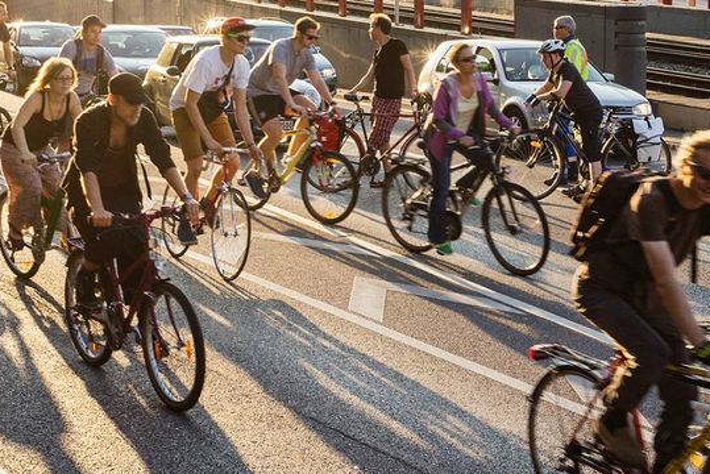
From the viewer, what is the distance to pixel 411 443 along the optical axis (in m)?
7.47

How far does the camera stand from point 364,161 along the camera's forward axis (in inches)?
541

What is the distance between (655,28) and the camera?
3601 cm

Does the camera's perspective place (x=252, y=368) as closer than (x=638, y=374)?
No

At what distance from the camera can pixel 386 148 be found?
45.5ft

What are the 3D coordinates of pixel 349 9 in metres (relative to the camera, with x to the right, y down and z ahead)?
(-0.13, -5.53, 35.80)

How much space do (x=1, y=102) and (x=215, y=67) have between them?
48.2 ft

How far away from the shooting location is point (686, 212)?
224 inches

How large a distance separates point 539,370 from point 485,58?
10.5m

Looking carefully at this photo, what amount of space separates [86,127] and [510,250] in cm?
444

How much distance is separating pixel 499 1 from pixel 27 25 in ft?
59.9

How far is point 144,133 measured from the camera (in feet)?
26.3

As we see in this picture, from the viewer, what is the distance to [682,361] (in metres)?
5.83

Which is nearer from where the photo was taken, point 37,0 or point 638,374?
point 638,374

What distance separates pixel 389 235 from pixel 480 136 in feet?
5.68

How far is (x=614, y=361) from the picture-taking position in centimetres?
616

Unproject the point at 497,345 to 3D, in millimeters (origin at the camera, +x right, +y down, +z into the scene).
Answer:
(884, 673, 9306)

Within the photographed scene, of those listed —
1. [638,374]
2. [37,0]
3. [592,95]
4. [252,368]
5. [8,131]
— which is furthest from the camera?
[37,0]

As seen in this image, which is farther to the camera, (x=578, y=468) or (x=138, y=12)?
(x=138, y=12)

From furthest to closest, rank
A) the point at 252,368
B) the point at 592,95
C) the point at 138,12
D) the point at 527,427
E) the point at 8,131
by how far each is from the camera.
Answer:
the point at 138,12 → the point at 592,95 → the point at 8,131 → the point at 252,368 → the point at 527,427

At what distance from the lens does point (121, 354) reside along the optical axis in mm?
9173

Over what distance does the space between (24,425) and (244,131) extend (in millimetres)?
4096

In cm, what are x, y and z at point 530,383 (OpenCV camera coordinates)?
(99, 83, 846)
